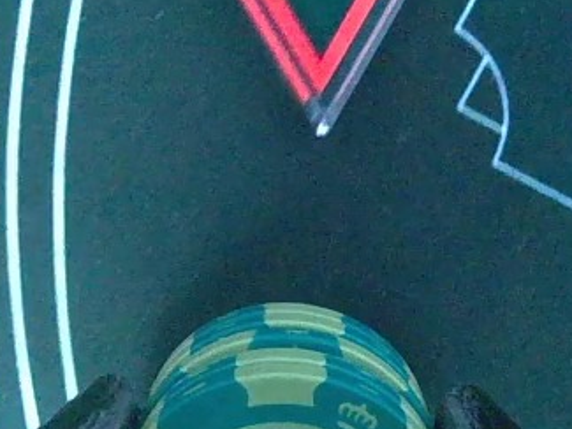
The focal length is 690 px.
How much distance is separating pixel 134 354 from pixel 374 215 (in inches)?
1.63

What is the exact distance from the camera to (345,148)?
0.322 ft

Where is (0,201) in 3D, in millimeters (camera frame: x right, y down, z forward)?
(-42, -2, 100)

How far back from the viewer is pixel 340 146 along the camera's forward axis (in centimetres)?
9.8

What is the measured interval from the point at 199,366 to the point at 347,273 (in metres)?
0.028

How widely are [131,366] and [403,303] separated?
0.042 m

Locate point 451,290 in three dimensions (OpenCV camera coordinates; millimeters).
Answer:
(24, 11, 102)

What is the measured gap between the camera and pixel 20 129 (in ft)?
0.322

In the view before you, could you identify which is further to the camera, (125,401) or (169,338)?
(169,338)

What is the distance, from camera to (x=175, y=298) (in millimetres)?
103

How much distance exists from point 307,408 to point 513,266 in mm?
41

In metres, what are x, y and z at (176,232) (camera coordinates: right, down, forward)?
(-0.016, 0.003, 0.101)

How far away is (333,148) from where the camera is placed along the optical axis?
3.86 inches

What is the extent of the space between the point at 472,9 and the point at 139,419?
71 mm

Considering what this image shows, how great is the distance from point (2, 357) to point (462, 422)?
6.7 cm

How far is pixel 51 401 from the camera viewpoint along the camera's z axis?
0.349 feet

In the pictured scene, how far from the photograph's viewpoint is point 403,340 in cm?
10.4

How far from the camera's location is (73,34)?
0.095 metres

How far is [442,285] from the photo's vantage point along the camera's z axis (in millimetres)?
102
